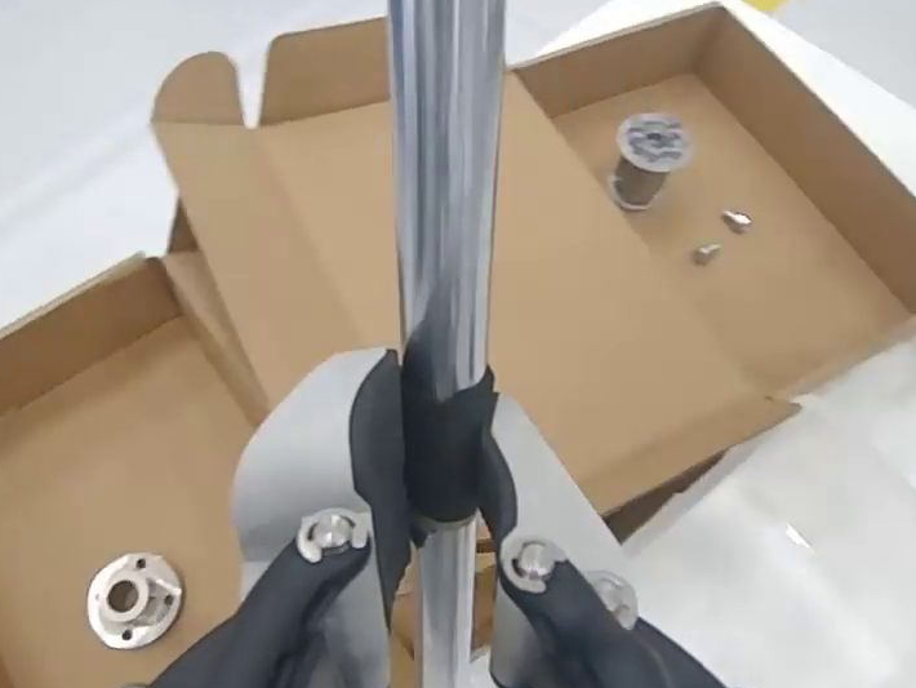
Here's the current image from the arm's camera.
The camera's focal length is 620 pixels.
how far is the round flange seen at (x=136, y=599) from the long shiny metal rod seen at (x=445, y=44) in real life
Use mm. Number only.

384

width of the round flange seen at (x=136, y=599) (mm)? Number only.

60

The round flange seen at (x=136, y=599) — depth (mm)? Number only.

382

